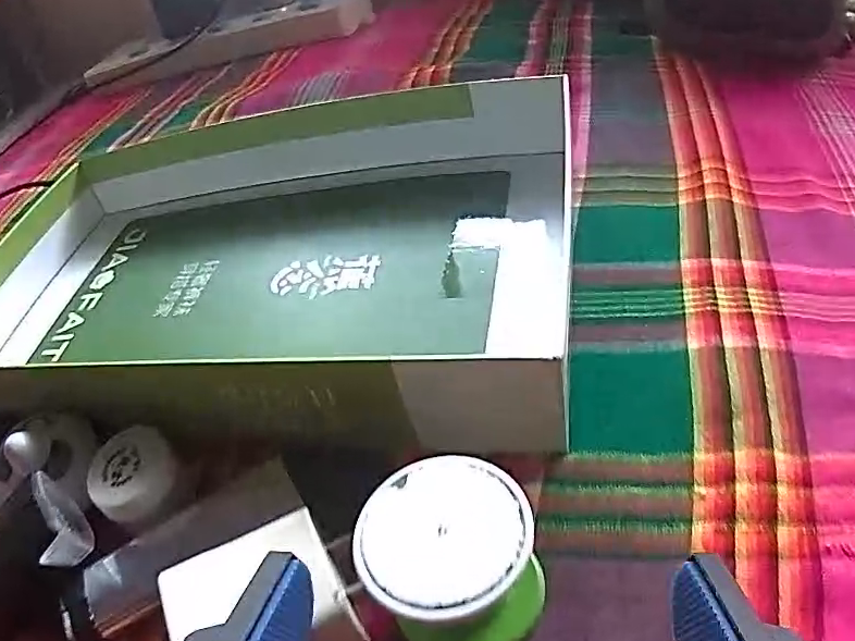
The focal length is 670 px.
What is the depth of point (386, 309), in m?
0.21
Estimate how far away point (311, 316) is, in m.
0.21
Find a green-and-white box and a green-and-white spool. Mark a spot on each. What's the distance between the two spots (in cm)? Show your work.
Green-and-white box: at (355, 271), depth ≈ 22.6 cm
Green-and-white spool: at (445, 531), depth ≈ 12.1 cm
Difference in the image plane ≈ 7.8 cm
Depth difference = 22.6 − 12.1 = 10.5 cm
Total distance = √(difference in the image plane² + depth difference²) = √(7.8² + 10.5²) = 13.1 cm
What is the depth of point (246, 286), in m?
0.23
